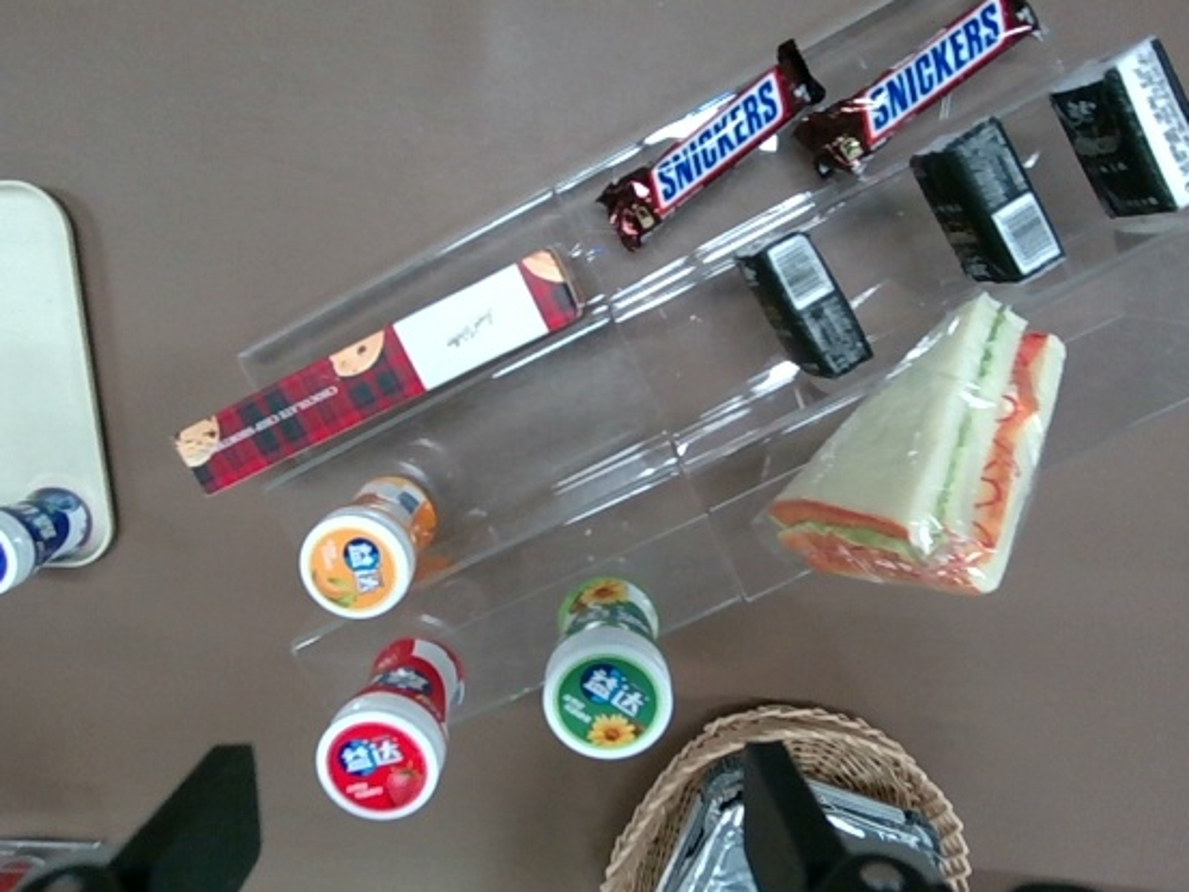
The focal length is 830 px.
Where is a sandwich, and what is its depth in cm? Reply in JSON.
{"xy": [917, 491], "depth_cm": 30.6}
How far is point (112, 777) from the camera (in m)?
0.646
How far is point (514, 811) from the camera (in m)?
0.629
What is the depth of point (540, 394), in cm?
55.3
